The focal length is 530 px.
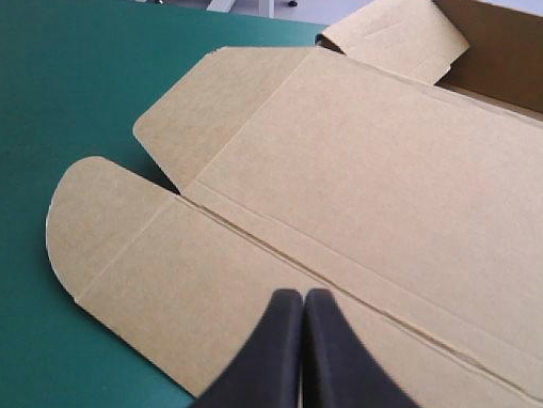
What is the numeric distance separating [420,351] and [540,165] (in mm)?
159

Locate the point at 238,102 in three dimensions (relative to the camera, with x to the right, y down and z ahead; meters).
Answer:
(-0.028, -0.085, 0.440)

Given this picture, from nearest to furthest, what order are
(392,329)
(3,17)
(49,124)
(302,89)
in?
(392,329) < (302,89) < (49,124) < (3,17)

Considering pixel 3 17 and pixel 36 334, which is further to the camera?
pixel 3 17

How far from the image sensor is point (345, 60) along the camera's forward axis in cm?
43.9

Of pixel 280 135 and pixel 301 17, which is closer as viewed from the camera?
pixel 280 135

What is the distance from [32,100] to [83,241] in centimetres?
23.8

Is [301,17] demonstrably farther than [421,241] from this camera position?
Yes

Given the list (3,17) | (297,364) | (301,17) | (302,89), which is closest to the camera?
(297,364)

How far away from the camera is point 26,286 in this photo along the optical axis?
0.371 metres

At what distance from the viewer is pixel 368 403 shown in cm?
7.5

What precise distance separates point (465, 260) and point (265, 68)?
0.780 feet

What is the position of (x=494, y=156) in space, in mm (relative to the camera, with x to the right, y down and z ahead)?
(156, -33, 362)

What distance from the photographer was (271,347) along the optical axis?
0.092m

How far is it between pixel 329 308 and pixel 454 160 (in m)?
0.287

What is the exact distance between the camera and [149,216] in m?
0.379

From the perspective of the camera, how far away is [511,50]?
1.719ft

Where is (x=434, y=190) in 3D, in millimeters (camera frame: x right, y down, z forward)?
(111, -9, 354)

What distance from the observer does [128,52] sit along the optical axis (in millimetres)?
632

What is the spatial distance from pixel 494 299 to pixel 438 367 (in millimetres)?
56

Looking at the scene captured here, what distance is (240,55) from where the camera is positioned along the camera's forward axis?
1.562 ft

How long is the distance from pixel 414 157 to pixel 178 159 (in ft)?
0.595

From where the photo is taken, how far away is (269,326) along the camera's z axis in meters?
0.099
